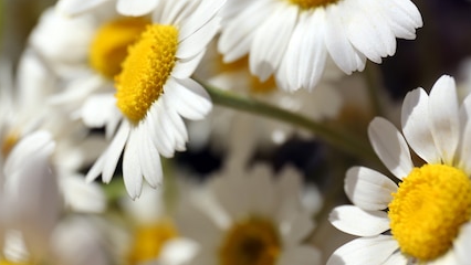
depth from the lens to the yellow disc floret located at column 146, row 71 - 6.5 in
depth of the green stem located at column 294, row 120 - 6.6 in
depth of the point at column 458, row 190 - 5.9 in
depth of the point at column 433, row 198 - 5.9 in
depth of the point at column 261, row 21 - 6.9 in
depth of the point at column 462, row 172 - 5.9 in
